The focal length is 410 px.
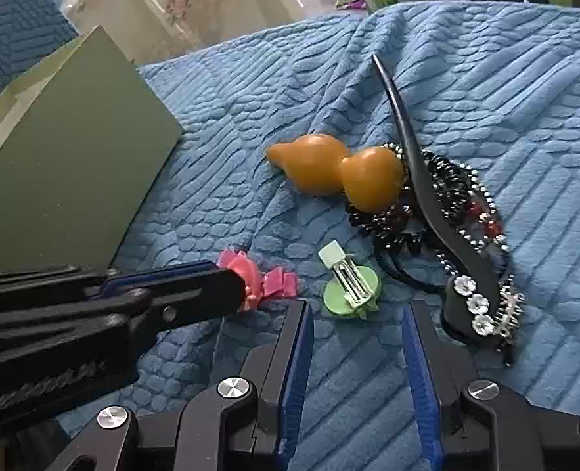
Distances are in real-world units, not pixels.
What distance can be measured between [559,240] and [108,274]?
18.9 centimetres

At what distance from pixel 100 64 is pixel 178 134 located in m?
0.087

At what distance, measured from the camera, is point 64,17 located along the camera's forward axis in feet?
1.315

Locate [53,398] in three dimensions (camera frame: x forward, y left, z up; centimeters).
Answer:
(7.6, 5.6, -3.8)

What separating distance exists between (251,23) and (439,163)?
2.402 ft

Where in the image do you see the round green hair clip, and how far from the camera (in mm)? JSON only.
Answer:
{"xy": [349, 286], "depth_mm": 158}

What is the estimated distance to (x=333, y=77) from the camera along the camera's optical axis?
0.804ft

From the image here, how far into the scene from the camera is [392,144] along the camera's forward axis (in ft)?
0.626

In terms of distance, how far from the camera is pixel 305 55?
0.273 m

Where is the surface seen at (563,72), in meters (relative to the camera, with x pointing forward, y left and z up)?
(0.174, -0.150, 0.091)

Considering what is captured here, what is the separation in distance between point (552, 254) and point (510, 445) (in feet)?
0.359

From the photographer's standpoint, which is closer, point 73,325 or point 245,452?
point 245,452

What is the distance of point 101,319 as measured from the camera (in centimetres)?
10.2

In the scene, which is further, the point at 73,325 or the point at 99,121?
the point at 99,121

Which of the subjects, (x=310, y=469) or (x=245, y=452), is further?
(x=310, y=469)

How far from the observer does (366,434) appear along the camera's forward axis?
0.450ft

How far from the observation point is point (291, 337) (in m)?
0.100

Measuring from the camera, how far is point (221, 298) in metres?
0.157
